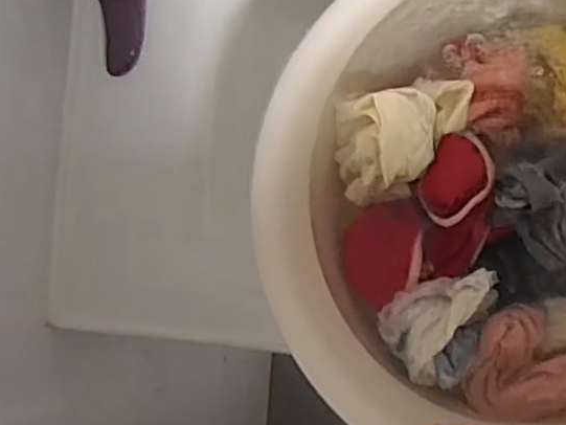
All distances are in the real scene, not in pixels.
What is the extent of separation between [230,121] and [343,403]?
1.094ft

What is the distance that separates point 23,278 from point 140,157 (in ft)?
0.476

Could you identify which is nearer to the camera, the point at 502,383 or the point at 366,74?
the point at 502,383

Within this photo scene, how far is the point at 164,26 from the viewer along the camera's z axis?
0.669m

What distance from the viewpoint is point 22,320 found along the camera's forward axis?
24.87 inches

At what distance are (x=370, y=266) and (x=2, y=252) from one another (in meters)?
0.297

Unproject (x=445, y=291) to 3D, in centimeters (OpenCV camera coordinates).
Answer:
(11.6, 5.7, 49.8)

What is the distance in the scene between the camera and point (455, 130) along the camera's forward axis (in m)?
0.504

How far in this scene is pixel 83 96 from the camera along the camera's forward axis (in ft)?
2.192

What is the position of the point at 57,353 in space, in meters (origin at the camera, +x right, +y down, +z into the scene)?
(-0.210, 0.133, 0.697)

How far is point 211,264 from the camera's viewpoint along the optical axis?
2.252ft

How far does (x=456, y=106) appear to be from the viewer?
0.502m

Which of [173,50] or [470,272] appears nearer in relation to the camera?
[470,272]

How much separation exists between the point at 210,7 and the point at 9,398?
0.384 metres

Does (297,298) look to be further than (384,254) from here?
No

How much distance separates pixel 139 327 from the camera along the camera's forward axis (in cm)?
66.8

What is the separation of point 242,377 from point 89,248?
633 millimetres

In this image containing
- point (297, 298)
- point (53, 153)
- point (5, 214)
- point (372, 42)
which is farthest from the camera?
point (53, 153)

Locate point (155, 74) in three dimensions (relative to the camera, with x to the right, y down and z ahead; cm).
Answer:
(-11.6, -12.7, 67.3)

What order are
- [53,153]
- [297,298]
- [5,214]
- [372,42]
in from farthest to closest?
1. [53,153]
2. [5,214]
3. [372,42]
4. [297,298]

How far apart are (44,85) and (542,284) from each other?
44.6cm

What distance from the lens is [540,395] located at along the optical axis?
481 millimetres

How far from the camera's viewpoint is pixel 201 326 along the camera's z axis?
0.681m
